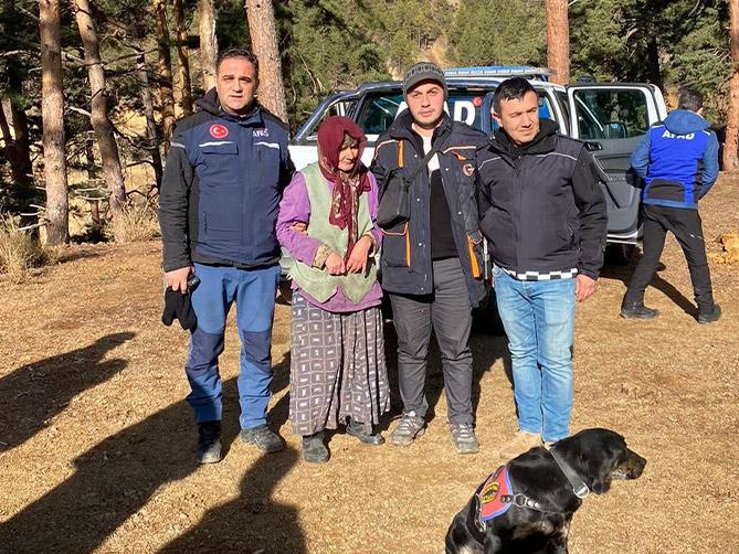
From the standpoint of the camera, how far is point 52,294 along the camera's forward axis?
693 cm

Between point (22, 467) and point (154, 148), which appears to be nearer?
point (22, 467)

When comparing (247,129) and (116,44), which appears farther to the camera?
(116,44)

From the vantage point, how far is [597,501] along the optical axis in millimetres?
3039

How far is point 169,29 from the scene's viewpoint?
17.3 m

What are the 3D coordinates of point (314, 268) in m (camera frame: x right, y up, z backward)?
(-0.26, 0.04, -3.23)

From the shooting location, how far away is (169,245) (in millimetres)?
3150

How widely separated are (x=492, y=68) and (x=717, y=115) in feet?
71.8

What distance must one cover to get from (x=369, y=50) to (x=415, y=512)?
63.0 ft

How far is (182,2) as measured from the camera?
1619cm

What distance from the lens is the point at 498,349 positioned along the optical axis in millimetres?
5170

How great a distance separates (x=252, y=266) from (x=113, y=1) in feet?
49.9

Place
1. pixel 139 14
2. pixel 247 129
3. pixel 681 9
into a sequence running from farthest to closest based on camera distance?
pixel 681 9 > pixel 139 14 > pixel 247 129

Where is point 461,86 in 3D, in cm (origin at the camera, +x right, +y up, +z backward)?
(74, 154, -541)

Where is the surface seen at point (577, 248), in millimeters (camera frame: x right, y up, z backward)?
(964, 131, -3112)

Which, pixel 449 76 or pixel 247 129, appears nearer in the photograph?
pixel 247 129

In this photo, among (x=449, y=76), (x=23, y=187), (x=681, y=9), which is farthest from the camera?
(x=681, y=9)

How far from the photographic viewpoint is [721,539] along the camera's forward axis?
274 cm

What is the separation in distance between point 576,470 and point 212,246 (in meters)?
1.92

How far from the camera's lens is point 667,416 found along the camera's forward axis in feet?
12.6

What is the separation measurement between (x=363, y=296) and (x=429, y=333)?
1.46 feet

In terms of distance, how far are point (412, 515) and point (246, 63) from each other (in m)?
2.17

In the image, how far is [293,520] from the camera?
2.95m
